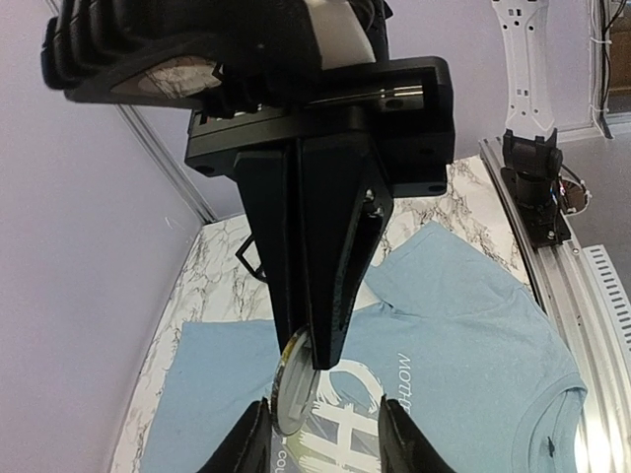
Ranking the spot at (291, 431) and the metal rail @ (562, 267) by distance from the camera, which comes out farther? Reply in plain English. the metal rail @ (562, 267)
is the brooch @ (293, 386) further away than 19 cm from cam nope
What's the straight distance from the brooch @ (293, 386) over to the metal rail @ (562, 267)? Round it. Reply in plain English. I'd say 45 cm.
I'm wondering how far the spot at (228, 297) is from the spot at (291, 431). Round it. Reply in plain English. It comes to 55 cm.
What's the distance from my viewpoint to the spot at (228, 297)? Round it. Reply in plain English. The spot at (228, 297) sits about 62 cm away.
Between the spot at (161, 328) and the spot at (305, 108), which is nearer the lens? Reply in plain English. The spot at (305, 108) is closer to the camera.
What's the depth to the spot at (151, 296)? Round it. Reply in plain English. Depth: 68 cm.
